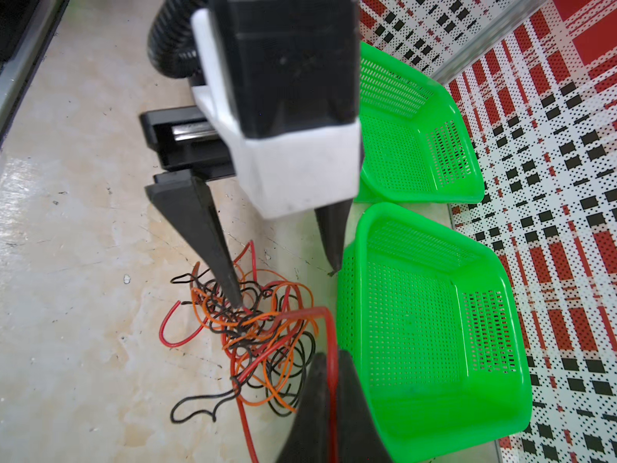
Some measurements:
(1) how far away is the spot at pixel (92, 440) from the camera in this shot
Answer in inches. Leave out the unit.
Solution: 8.9
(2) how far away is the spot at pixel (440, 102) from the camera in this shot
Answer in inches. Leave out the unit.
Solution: 22.4
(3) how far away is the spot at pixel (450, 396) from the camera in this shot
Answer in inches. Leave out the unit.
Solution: 16.3
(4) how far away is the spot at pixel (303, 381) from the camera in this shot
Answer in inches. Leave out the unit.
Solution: 12.7
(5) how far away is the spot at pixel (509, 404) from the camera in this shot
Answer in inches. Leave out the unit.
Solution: 15.4
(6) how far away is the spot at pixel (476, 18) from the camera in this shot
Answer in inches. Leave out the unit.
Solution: 23.2
